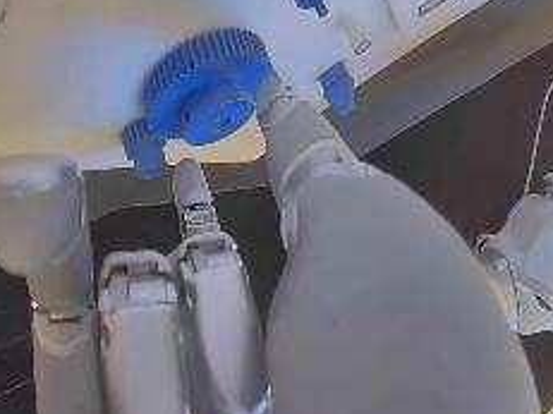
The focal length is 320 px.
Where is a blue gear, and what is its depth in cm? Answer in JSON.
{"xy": [209, 84], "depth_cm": 12.3}
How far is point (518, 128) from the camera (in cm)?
55.8
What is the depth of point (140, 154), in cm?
14.4
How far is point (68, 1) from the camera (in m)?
0.07
